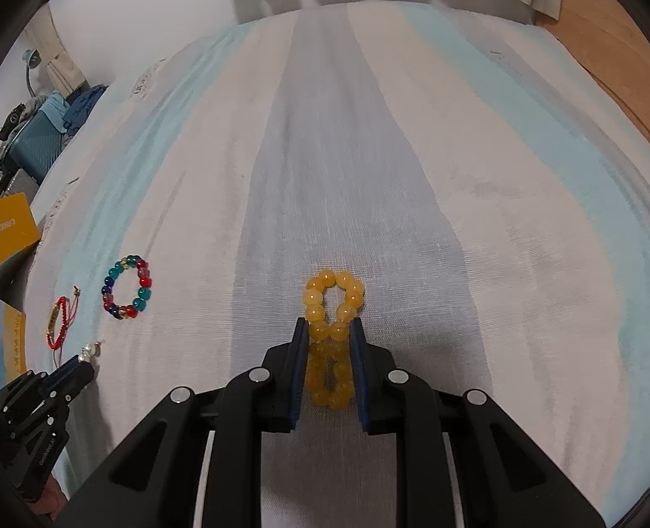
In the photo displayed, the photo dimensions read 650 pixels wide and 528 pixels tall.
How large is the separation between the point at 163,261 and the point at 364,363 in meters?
0.180

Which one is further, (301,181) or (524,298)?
(301,181)

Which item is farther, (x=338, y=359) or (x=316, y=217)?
(x=316, y=217)

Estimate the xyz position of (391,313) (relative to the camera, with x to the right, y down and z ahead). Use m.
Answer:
(0.038, 0.028, 0.142)

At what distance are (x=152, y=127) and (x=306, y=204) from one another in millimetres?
387

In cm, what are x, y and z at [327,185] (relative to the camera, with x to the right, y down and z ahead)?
(0.2, -6.0, 19.3)

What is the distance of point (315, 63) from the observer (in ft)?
1.122

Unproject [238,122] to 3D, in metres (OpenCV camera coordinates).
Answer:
(-0.108, -0.175, 0.272)

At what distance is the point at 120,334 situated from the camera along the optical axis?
156mm

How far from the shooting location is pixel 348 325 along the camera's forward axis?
13.0 cm

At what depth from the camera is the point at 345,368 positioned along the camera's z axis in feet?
0.394

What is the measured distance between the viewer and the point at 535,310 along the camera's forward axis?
0.410 ft

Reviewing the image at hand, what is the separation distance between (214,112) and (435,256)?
1.149ft

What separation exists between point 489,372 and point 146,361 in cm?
22.6

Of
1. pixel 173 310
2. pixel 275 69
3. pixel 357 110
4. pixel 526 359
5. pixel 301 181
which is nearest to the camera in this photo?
pixel 526 359

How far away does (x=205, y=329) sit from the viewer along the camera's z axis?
151mm

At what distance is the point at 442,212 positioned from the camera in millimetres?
168

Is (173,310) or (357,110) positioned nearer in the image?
(173,310)

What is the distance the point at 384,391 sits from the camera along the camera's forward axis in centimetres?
7.2

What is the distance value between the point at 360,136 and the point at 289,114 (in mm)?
99

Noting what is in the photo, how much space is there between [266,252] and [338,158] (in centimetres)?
10.4

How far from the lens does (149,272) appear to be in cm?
17.9

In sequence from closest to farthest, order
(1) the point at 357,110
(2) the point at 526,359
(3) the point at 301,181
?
1. (2) the point at 526,359
2. (3) the point at 301,181
3. (1) the point at 357,110
